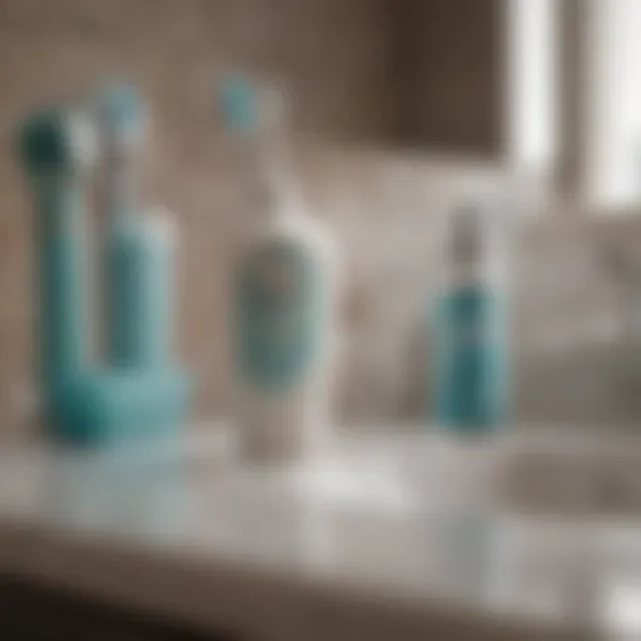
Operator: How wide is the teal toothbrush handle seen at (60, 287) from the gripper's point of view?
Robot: Somewhere near 2.5 cm.
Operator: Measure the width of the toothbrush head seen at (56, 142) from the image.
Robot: Probably around 3.6 cm.
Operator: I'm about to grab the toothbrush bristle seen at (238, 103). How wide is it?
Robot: The toothbrush bristle seen at (238, 103): about 2.0 cm.
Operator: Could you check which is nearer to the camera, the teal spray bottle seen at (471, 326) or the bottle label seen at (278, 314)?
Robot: I'd say the bottle label.
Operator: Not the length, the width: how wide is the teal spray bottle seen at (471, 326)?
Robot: It measures about 4.3 cm.
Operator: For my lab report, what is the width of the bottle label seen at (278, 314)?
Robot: The bottle label seen at (278, 314): about 4.2 cm.
